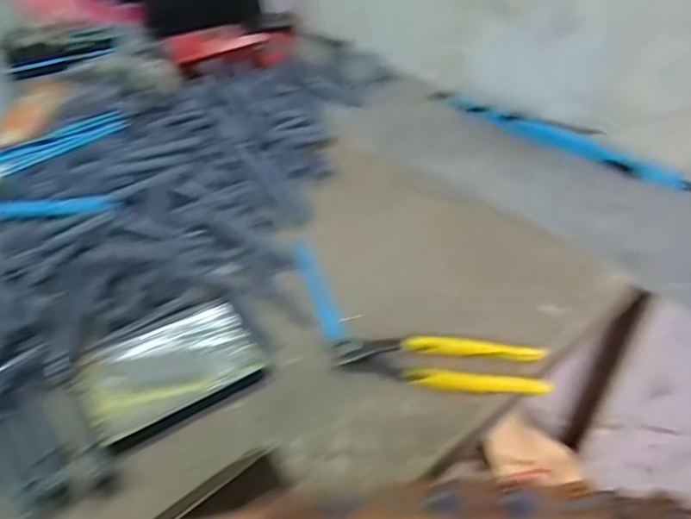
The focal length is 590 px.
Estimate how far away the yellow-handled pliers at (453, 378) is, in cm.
46.7
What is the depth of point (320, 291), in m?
0.537
